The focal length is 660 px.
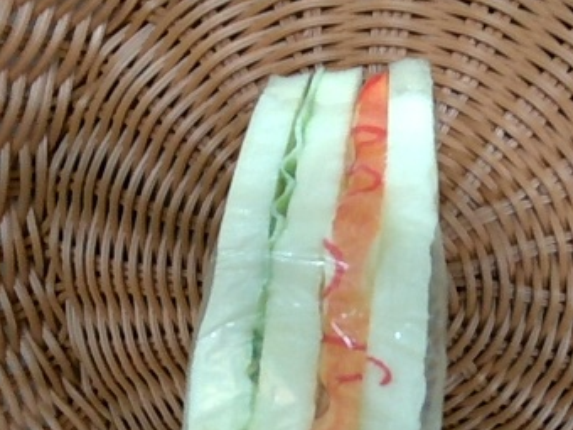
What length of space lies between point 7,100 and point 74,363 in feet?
0.296

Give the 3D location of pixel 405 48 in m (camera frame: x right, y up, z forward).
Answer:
(0.035, 0.049, 0.196)

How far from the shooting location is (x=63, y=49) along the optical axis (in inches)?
8.12

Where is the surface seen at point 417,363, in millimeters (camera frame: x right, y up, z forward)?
(26, -30, 128)

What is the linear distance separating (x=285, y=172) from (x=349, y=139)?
0.018 m

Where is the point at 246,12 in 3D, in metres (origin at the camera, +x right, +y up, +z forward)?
(-0.011, 0.059, 0.203)

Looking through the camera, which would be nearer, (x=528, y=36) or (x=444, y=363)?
(x=444, y=363)

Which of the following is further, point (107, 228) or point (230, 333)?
point (107, 228)

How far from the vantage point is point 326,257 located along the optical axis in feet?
0.460

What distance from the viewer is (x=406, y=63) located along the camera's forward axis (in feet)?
0.591

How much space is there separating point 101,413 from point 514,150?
166mm

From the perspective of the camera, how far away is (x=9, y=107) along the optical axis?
0.673 feet

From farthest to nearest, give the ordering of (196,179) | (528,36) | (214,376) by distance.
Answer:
1. (196,179)
2. (528,36)
3. (214,376)

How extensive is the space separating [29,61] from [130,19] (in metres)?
0.032

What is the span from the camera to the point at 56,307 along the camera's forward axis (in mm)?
229

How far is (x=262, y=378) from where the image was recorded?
0.421ft

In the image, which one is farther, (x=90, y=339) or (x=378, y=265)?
(x=90, y=339)

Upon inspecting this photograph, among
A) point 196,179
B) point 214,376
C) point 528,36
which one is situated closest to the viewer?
point 214,376

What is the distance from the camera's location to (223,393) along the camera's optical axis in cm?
12.9

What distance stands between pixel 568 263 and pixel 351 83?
87mm

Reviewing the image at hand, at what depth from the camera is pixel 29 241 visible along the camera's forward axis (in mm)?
224

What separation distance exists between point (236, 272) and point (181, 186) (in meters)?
0.079

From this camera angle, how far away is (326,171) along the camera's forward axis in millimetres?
154
